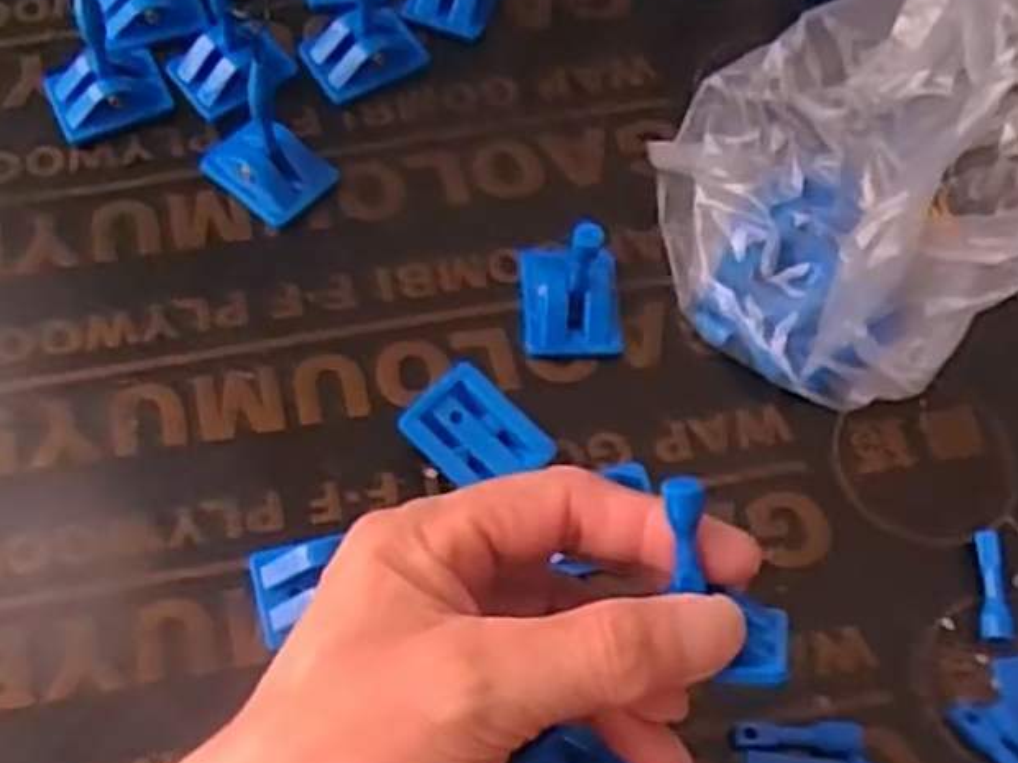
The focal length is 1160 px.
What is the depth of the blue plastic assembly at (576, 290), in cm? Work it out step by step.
Edges: (583, 221), (582, 359)
Actual span ≈ 4.8 cm
Span in the image = √((583 - 582)² + (359 - 221)²) = 138 px
Depth = focal length × actual span / span in the image = 1160 × 4.8 / 138 = 40.3 cm
